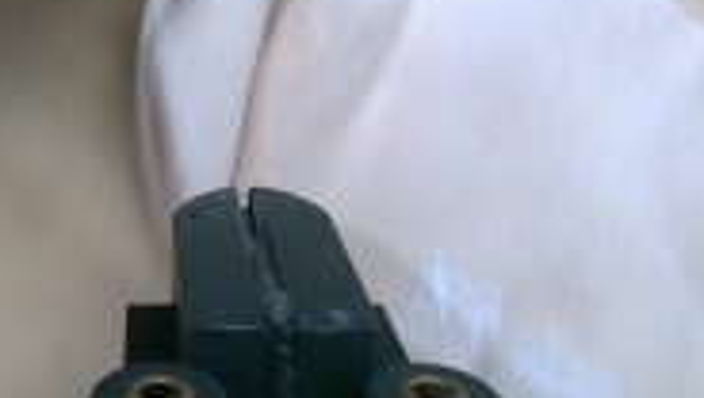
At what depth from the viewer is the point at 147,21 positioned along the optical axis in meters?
0.132

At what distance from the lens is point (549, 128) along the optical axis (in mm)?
131

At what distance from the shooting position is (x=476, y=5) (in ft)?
0.464

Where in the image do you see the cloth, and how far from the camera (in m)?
(610, 185), 0.127 m

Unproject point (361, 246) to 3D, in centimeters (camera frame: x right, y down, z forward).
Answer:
(0.1, 0.6, 11.0)

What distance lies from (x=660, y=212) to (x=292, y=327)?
70 millimetres

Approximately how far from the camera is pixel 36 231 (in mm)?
115

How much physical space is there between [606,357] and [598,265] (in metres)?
0.013

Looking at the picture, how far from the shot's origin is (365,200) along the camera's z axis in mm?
115

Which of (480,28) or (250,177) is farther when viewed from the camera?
(480,28)

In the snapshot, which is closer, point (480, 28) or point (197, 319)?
point (197, 319)

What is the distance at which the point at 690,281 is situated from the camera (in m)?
0.120

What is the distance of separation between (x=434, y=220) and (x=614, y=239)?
24mm

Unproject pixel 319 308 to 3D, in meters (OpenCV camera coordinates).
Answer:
(-0.003, 0.010, 0.076)

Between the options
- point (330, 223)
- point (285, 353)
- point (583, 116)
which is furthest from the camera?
point (583, 116)

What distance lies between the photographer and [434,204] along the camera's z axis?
123 millimetres

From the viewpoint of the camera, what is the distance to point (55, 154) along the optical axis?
0.399 ft
